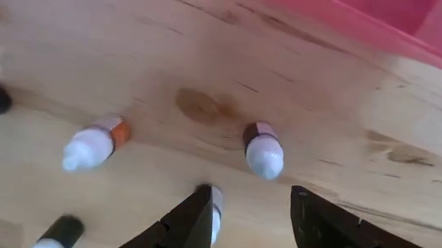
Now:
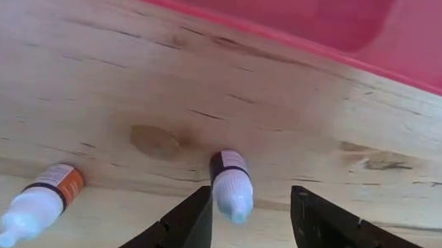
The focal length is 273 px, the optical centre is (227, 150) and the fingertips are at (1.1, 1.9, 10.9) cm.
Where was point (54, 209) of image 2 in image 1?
[105, 150]
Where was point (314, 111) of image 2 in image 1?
[346, 96]
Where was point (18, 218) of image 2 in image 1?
[81, 147]
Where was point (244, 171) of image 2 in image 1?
[276, 140]
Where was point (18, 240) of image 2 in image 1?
[79, 164]
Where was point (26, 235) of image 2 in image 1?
[85, 162]
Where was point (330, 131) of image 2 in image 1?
[358, 118]
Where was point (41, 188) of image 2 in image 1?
[98, 129]
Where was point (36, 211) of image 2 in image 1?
[93, 146]
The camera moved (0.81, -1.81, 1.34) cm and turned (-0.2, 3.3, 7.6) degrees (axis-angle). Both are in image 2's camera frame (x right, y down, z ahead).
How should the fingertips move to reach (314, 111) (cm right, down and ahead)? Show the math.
Match in image 1: (346, 96)
Lens distortion: small
With the camera's turn undone = (346, 96) rotated by (0.2, -3.3, -7.6) degrees = (320, 82)
Parallax in y = 82 - 111 = -29 px
Pixels from centre = 82 - 150 = -68 px
Depth = (focal length * move down - pixels from centre * move ahead) / parallax = (273 * (-1.81) - (-68) * 1.34) / (-29) = (-494.13 - (-91.12)) / (-29) = -403.01 / (-29) = 13.9 cm
Right of the camera = (x - centre x) * depth / focal length = (314 - 227) * 13.9 / 273 = 4.4 cm
Down from the camera = (y - centre y) * depth / focal length = (111 - 150) * 13.9 / 273 = -2.0 cm
Offset = (right, down, depth) - fingertips = (4.4, -2.0, 13.9) - (1.1, 1.9, 10.9) = (3.3, -3.9, 3.0) cm
Between the fingers? no
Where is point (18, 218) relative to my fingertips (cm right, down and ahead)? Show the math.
Match in image 1: (81, 147)
Lens distortion: small
With the camera's turn undone = (81, 147) rotated by (0.2, -3.3, -7.6) degrees = (61, 167)
Parallax in y = 167 - 218 = -51 px
Pixels from centre = 167 - 150 = 17 px
Depth = (focal length * move down - pixels from centre * move ahead) / parallax = (273 * (-1.81) - 17 * 1.34) / (-51) = (-494.13 - 22.78) / (-51) = -516.91 / (-51) = 10.1 cm
Right of the camera = (x - centre x) * depth / focal length = (18 - 227) * 10.1 / 273 = -7.7 cm
Down from the camera = (y - centre y) * depth / focal length = (218 - 150) * 10.1 / 273 = 2.5 cm
Offset = (right, down, depth) - fingertips = (-7.7, 2.5, 10.1) - (1.1, 1.9, 10.9) = (-8.8, 0.6, -0.8) cm
Between the fingers? no
